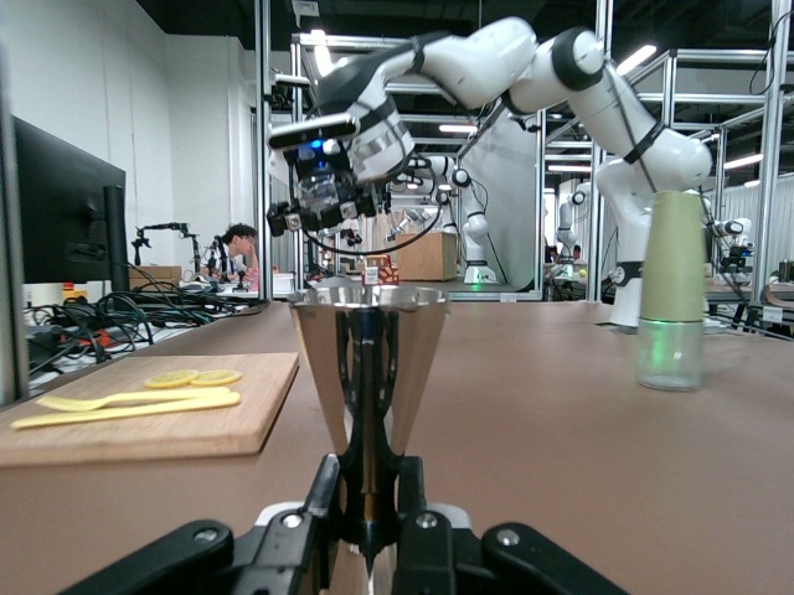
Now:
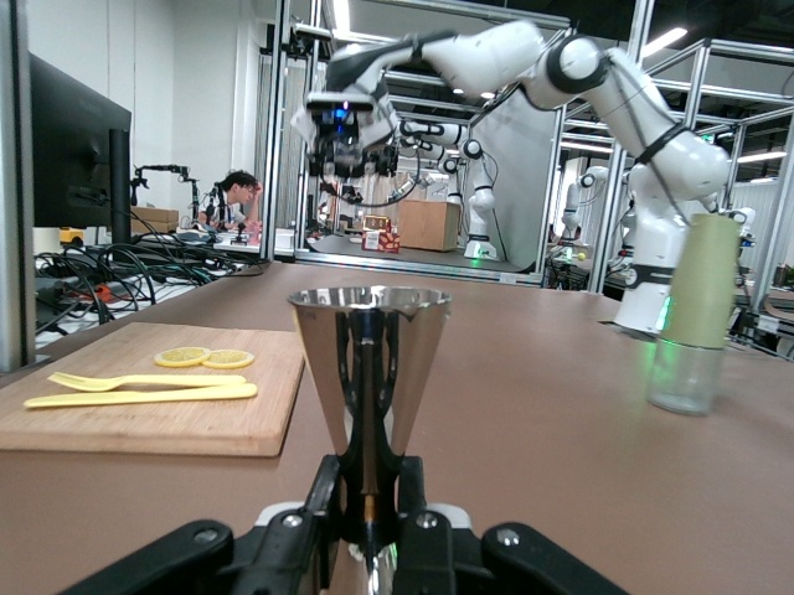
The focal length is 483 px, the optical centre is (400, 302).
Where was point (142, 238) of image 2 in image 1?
[142, 289]
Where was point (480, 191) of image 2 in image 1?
[473, 217]
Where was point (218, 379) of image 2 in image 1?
[204, 392]
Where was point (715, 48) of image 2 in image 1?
[682, 58]
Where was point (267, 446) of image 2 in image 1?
[246, 444]
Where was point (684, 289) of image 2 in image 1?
[656, 266]
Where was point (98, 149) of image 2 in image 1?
[94, 206]
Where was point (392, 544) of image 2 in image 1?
moved
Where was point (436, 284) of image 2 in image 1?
hidden
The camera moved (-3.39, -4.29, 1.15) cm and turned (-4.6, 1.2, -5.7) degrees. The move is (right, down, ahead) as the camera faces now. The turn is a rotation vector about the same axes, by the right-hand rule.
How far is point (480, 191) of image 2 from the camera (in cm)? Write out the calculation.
Match in image 1: (473, 217)
Lens distortion: small
With the camera's turn undone = (473, 217) rotated by (4.6, -1.2, 5.7) degrees = (474, 184)
Parallax in y = 184 − 191 = -7 px, too small to triangulate
Depth by eye ≈ 288.9 cm
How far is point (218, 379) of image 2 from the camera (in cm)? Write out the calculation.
Match in image 1: (204, 392)
Lens distortion: small
With the camera's turn undone = (204, 392) rotated by (4.6, -1.2, 5.7) degrees = (188, 333)
Parallax in y = 333 − 379 = -46 px
Pixels from centre = 333 − 302 = 31 px
Depth = (focal length × move down − pixels from centre × move ahead) ÷ parallax = (483 × (-4.29) − 31 × 1.15) ÷ (-46) = (-2072.07 − 35.65) ÷ (-46) = -2107.72 ÷ (-46) = 45.8 cm
